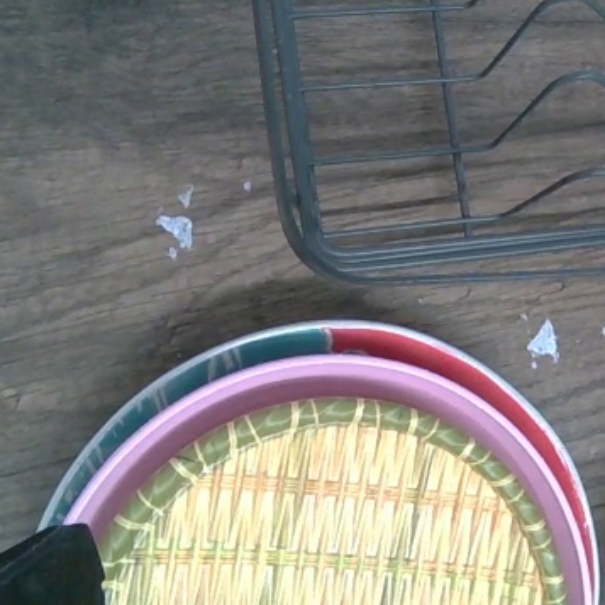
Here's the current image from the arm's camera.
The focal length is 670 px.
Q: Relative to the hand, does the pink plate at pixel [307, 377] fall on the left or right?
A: left
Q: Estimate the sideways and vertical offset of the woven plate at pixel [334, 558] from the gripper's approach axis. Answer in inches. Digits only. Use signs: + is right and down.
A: [-1.0, 4.4]
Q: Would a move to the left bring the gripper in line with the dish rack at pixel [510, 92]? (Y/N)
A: N.
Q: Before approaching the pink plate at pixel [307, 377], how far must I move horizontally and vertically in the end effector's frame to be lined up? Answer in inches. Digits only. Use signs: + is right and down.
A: [-1.4, 1.8]
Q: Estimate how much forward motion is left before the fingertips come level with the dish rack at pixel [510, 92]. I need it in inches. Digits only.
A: 9.6
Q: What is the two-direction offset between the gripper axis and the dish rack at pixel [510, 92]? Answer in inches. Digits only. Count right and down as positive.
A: [1.9, -1.5]
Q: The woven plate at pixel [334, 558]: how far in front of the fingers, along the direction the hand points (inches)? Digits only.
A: 4.5
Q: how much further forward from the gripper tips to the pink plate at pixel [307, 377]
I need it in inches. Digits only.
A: 5.3
